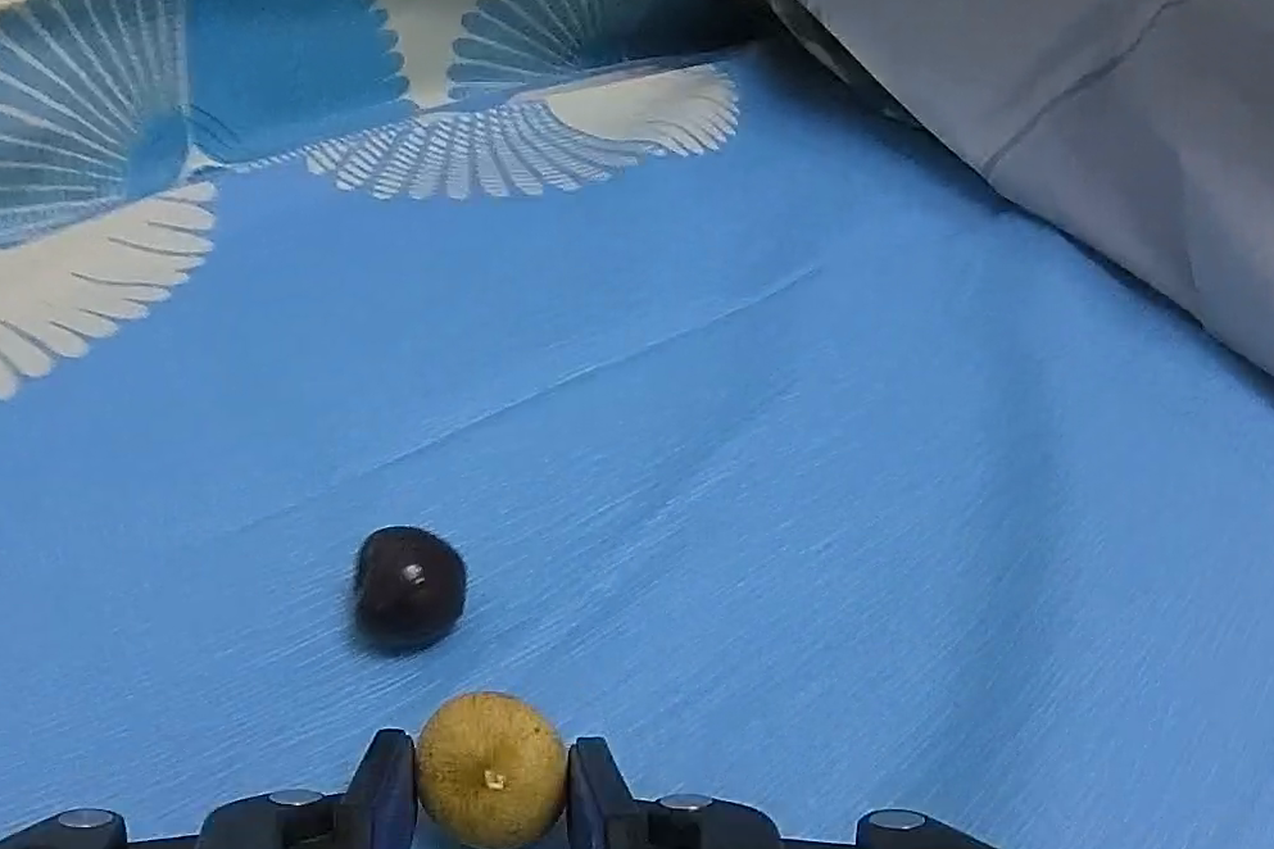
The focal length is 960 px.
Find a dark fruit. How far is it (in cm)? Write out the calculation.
Pixel: (409, 591)
Edges: (409, 526), (409, 649)
Size in pixels = 649 - 526 = 123 px
Physical size ≈ 2.5 cm
Depth = focal length · physical size / size in pixels = 960 · 2.5 / 123 = 19.5 cm
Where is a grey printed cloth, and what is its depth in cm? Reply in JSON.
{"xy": [1145, 59], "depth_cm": 27.1}
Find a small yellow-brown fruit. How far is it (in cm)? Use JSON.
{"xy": [490, 767], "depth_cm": 13.2}
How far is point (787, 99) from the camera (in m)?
0.465
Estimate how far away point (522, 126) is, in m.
0.444
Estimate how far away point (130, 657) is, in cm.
19.3
